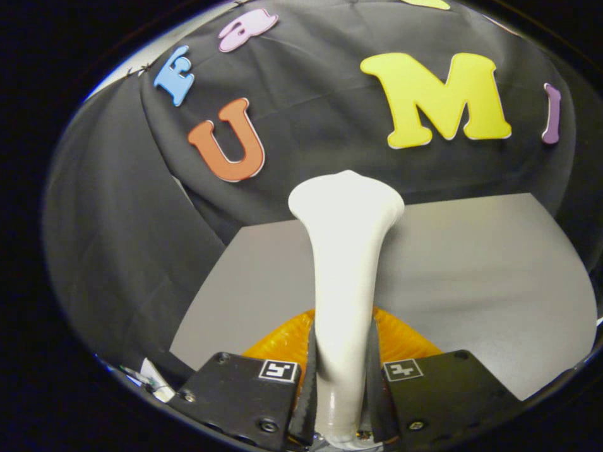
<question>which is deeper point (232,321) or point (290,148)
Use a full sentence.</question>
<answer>Ranking point (232,321) and point (290,148) by depth, the farther comes out as point (290,148).</answer>
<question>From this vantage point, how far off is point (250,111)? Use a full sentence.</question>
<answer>The range from the camera to point (250,111) is 44.9 cm.</answer>
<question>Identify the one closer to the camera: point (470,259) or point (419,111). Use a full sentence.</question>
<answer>Measured from the camera, the closer of point (470,259) and point (419,111) is point (470,259).</answer>
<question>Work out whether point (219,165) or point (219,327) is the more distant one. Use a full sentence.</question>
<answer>Of point (219,165) and point (219,327), the one sitting further away is point (219,165).</answer>
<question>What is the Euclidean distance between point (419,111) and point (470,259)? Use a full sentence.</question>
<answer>Going straight from point (419,111) to point (470,259) covers 40.7 cm.</answer>
